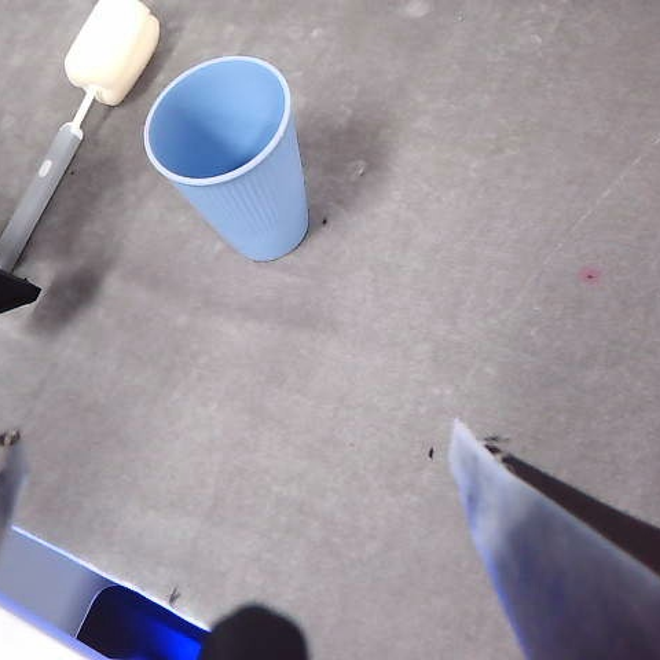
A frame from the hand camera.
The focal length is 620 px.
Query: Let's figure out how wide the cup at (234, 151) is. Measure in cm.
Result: roughly 7.6 cm
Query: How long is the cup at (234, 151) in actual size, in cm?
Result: I make the cup at (234, 151) about 11.4 cm.
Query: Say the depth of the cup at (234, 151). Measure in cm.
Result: Roughly 40.3 cm from the viewpoint.
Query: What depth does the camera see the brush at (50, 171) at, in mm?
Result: 488 mm.
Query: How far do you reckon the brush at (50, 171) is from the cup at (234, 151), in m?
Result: My estimate is 0.169 m.
